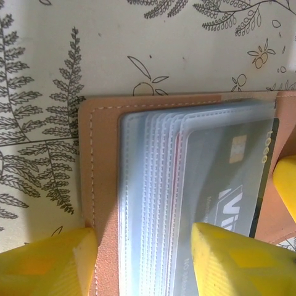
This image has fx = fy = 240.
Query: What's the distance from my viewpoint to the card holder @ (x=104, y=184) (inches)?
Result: 3.4 in
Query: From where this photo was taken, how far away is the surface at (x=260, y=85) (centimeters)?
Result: 12.0 cm
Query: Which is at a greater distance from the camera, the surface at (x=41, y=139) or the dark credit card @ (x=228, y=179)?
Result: the dark credit card @ (x=228, y=179)
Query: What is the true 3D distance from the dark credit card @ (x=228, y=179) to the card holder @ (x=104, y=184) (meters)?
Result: 0.051 m
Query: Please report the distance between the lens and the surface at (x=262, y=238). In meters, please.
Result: 0.162 m
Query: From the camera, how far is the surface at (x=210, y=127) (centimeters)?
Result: 8.5 cm
